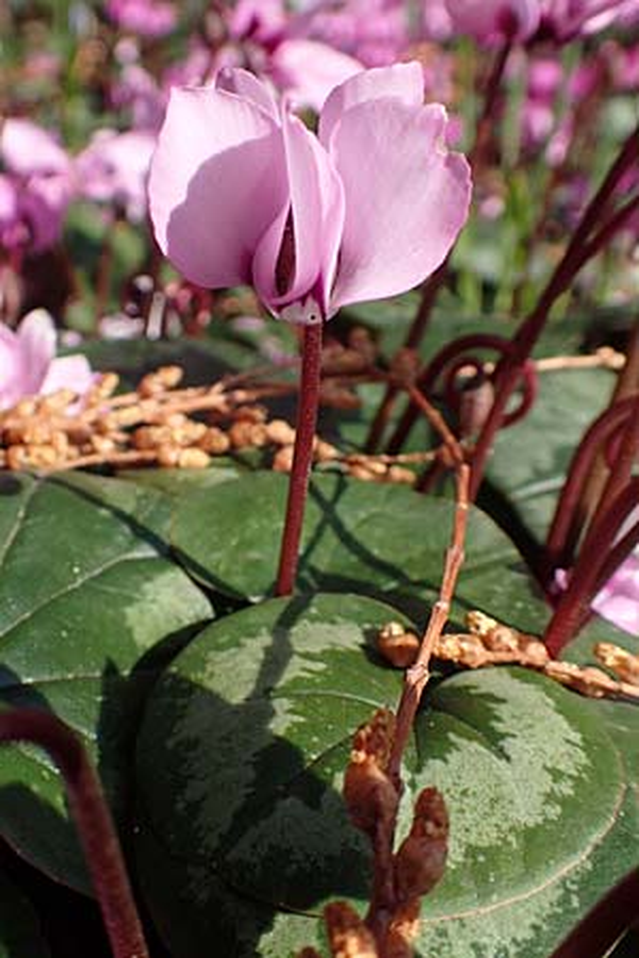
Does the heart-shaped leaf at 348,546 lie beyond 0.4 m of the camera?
No
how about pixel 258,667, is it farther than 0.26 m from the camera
No
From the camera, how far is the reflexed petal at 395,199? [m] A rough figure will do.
Its depth is about 0.12 m.
